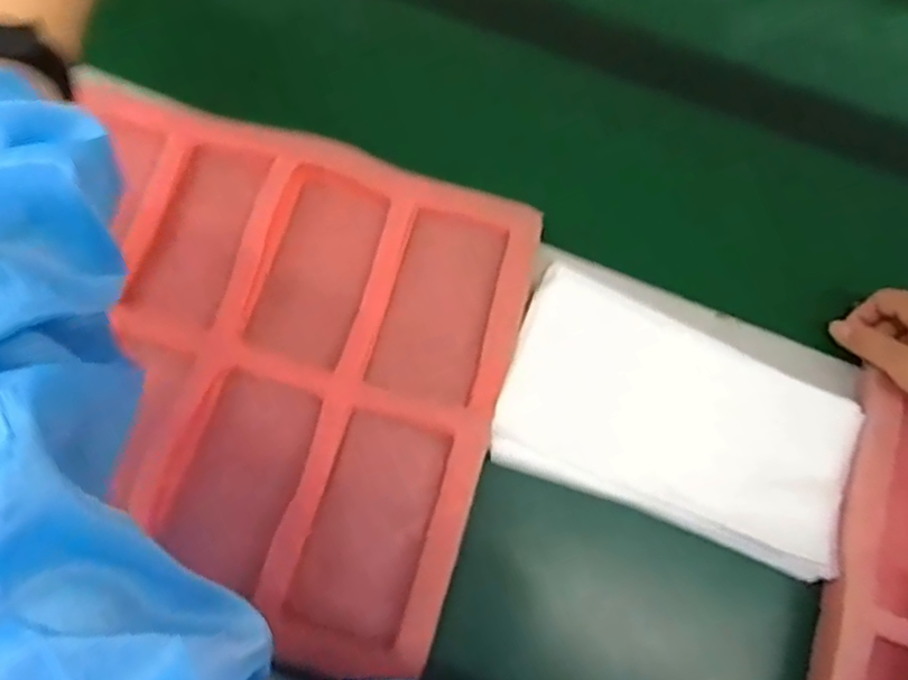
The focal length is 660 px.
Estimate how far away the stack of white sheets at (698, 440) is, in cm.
45.1
